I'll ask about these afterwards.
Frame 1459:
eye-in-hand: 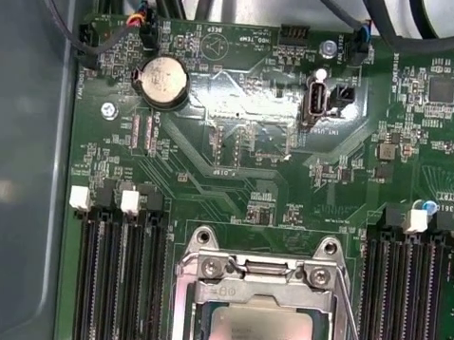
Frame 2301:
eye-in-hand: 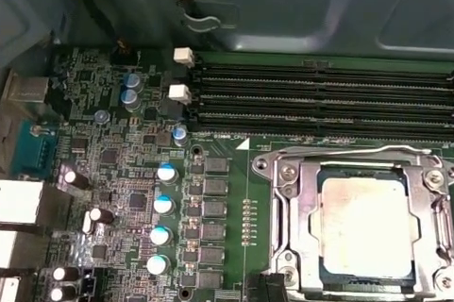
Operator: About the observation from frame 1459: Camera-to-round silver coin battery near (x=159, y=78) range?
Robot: 162 millimetres
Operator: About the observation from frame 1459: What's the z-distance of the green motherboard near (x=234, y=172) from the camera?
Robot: 167 millimetres
